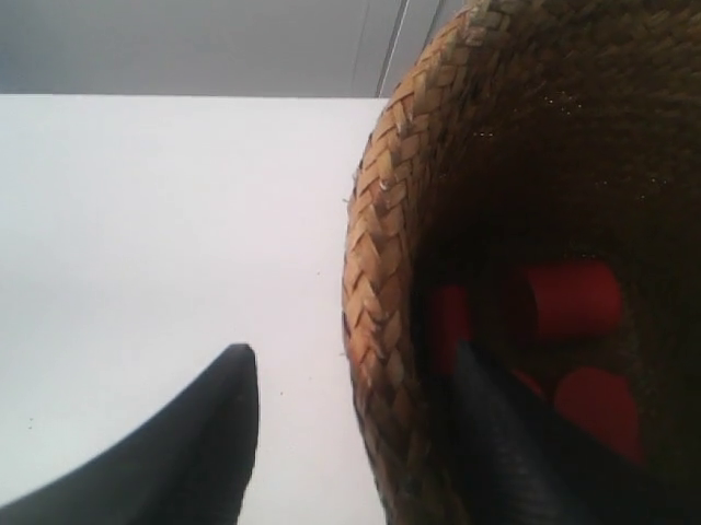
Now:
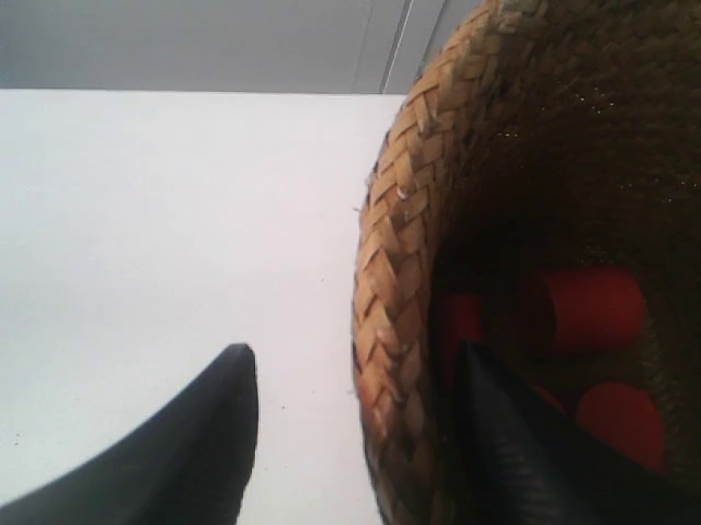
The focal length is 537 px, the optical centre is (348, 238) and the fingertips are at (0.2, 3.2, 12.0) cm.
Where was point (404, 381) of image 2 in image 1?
[387, 342]
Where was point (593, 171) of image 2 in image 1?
[568, 168]
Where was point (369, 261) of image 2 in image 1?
[356, 243]
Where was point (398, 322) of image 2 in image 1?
[380, 293]
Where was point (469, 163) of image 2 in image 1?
[446, 160]
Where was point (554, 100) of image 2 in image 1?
[525, 102]
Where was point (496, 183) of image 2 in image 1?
[479, 179]
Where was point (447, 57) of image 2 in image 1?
[421, 68]
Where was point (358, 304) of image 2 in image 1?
[348, 279]
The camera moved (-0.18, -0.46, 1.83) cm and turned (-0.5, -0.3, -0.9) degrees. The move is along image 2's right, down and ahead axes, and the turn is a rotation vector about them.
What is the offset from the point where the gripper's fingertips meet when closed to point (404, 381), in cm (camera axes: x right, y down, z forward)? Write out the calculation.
Same point in image 1: (387, 342)
Lens distortion: small
Corrected for the turn = (387, 342) rotated by (0.5, 0.3, 0.9) degrees = (388, 338)
Parallax in y = 338 - 381 = -43 px
Pixels from centre = 338 - 238 = 100 px
Depth = (focal length * move down - pixels from centre * move ahead) / parallax = (537 * (-0.46) - 100 * 1.83) / (-43) = (-247.02 - 183) / (-43) = -430.02 / (-43) = 10.0 cm
Right of the camera = (x - centre x) * depth / focal length = (404 - 348) * 10.0 / 537 = 1.0 cm
Down from the camera = (y - centre y) * depth / focal length = (381 - 238) * 10.0 / 537 = 2.7 cm
From the fingertips = (right, down, depth) - fingertips = (1.0, 2.7, 10.0) - (0.2, 3.2, 12.0) = (0.8, -0.5, -2.0) cm
If I closed now, would that point be between the fingertips? maybe
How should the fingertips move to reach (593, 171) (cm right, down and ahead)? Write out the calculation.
Same point in image 1: (568, 168)
Lens distortion: small
Corrected for the turn = (568, 168) rotated by (0.5, 0.3, 0.9) degrees = (573, 167)
Parallax in x = 573 - 593 = -20 px
Pixels from centre = 573 - 348 = 225 px
Depth = (focal length * move right - pixels from centre * move ahead) / parallax = (537 * (-0.18) - 225 * 1.83) / (-20) = (-96.66 - 411.75) / (-20) = -508.41 / (-20) = 25.4 cm
Right of the camera ≈ 11.4 cm
Down from the camera ≈ -3.1 cm
From the fingertips = (right, down, depth) - fingertips = (11.4, -3.1, 25.4) - (0.2, 3.2, 12.0) = (11.2, -6.3, 13.4) cm
If I closed now, would that point be between the fingertips? no
